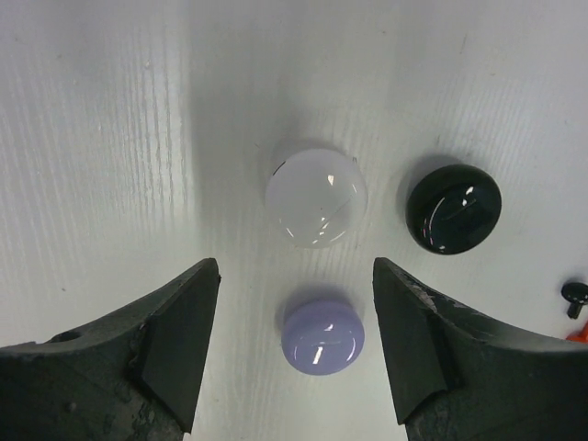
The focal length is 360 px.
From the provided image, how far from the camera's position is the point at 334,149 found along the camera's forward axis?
175mm

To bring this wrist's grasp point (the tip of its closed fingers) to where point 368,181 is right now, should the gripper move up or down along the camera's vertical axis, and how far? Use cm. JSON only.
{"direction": "up", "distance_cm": 3.9}

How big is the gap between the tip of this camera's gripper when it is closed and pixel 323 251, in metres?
0.052

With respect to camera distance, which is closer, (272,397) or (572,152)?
(572,152)

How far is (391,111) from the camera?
17.1 cm

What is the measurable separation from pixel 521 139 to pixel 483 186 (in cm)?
3.8

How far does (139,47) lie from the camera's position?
14.5 cm

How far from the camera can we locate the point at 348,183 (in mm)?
178

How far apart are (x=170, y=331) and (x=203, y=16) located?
12.2 centimetres

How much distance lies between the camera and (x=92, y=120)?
0.507 ft

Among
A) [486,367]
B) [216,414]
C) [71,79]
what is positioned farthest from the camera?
[216,414]

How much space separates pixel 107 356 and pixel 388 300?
8.9 cm

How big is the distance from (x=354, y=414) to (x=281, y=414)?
0.178 feet

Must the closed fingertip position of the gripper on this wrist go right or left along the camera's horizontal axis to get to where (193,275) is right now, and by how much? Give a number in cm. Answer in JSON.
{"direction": "left", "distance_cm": 3.4}

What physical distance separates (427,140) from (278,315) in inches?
5.05

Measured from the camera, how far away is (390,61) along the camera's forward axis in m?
0.161

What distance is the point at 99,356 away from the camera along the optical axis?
0.061 m

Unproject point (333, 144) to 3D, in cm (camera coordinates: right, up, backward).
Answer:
(1.7, 3.6, -17.4)

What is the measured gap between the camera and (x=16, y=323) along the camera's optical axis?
0.628 ft

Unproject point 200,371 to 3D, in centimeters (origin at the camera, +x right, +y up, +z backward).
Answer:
(-3.4, -5.3, -12.3)

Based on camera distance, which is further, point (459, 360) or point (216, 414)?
point (216, 414)

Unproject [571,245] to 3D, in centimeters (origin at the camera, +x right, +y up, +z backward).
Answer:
(17.0, -1.6, -22.2)

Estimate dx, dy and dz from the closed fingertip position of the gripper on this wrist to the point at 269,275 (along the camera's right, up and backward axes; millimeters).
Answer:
(-14, -12, -51)

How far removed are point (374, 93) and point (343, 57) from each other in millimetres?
22

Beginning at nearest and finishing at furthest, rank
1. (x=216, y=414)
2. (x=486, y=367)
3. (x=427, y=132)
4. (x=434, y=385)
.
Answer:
(x=486, y=367)
(x=434, y=385)
(x=427, y=132)
(x=216, y=414)

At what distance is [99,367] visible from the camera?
0.061 meters

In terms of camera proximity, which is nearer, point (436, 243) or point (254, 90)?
point (254, 90)
